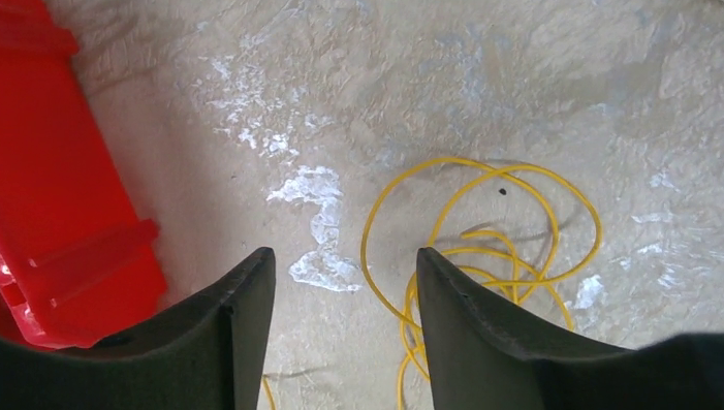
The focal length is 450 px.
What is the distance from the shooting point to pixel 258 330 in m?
0.12

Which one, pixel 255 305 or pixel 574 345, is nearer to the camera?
pixel 574 345

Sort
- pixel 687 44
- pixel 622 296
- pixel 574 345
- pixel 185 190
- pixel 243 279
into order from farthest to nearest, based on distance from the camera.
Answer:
pixel 185 190 → pixel 622 296 → pixel 687 44 → pixel 243 279 → pixel 574 345

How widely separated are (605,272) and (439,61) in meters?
0.11

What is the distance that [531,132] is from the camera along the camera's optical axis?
0.583 ft

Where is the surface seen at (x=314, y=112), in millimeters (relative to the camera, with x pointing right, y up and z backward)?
(-20, 39, -189)

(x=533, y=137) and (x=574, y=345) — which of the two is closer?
(x=574, y=345)

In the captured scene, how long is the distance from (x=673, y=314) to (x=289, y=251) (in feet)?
0.54

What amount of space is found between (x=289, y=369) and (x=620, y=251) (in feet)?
0.52

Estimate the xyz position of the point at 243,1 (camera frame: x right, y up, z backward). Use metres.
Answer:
(-0.049, 0.084, -0.183)

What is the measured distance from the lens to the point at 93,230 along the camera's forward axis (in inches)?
7.03

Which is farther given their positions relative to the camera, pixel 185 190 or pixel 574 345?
pixel 185 190

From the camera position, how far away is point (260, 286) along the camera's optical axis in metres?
0.12

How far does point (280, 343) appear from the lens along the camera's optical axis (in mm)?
219

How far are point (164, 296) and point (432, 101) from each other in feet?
0.52

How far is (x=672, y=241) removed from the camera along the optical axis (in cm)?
17.9

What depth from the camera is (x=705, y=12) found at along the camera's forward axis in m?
0.16

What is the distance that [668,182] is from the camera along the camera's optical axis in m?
0.17

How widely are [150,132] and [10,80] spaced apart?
55mm

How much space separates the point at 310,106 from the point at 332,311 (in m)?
0.09

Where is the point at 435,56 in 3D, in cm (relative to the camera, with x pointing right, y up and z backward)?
(2.9, 5.8, -17.7)

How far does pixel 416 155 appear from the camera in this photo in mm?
187

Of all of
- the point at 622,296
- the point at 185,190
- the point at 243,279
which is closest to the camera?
the point at 243,279
